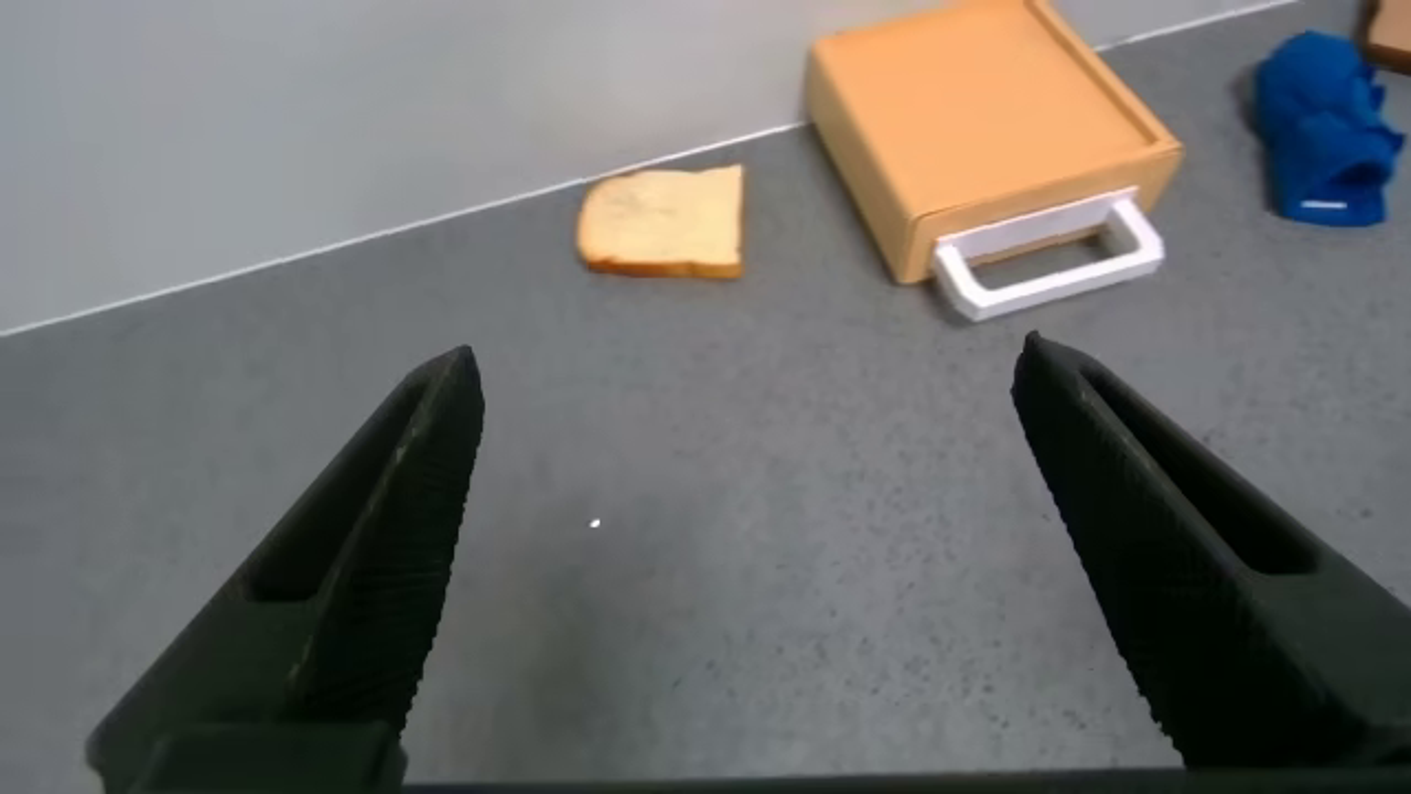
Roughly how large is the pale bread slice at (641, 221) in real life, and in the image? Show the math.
Physical size ≈ 13.2 cm
Edge pixels: (578, 221), (739, 221)
Apparent size = 739 - 578 = 161 px
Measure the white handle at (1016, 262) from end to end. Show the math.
Physical size ≈ 15.2 cm
Edge pixels: (941, 283), (1152, 227)
Apparent size = √((1152 - 941)² + (283 - 227)²) = 218 px
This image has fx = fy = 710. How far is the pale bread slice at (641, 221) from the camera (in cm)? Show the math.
Distance from the camera = focal length · physical size / apparent size = 710 · 13.2 / 161 = 58.2 cm
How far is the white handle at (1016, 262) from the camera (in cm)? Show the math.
Distance from the camera = focal length · physical size / apparent size = 710 · 15.2 / 218 = 49.5 cm
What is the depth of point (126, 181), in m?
0.54
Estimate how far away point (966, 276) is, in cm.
48.4
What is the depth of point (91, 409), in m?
0.56
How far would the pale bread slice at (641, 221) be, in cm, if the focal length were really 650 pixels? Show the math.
Distance from the camera = focal length · physical size / apparent size = 650 · 13.2 / 161 = 53.3 cm
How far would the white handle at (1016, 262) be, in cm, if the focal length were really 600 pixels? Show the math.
Distance from the camera = focal length · physical size / apparent size = 600 · 15.2 / 218 = 41.8 cm
